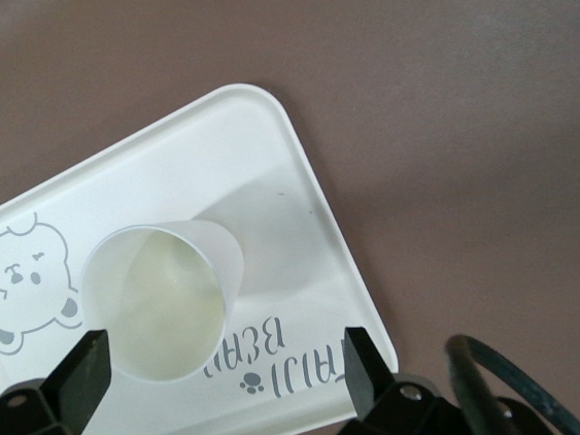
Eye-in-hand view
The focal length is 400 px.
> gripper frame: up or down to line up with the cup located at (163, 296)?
Go down.
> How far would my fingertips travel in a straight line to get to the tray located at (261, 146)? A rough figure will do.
Roughly 13 centimeters.
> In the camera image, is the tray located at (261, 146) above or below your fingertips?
The tray located at (261, 146) appears above the fingertips in the camera image.
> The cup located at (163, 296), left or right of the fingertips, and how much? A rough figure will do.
For the cup located at (163, 296): 5 centimeters left.
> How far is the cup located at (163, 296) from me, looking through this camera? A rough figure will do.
Approximately 26 centimeters.
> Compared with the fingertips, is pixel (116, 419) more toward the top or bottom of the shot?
Pixel (116, 419) is closer to the bottom edge than the fingertips.
